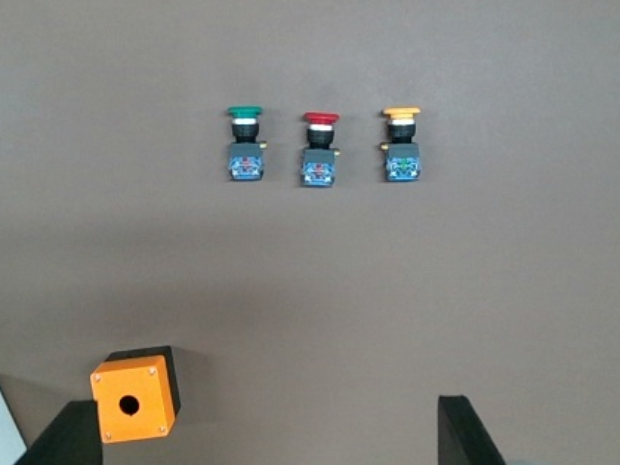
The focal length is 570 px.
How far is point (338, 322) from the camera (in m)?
0.656
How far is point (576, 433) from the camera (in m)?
0.665
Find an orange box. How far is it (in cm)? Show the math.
Pixel: (133, 382)
Edge pixels: (129, 351), (141, 438)
Apparent size = √((141 - 129)² + (438 - 351)²) = 88 px
Physical size ≈ 9.4 cm
Depth = focal length · physical size / apparent size = 570 · 9.4 / 88 = 60.9 cm
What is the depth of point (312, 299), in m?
0.654
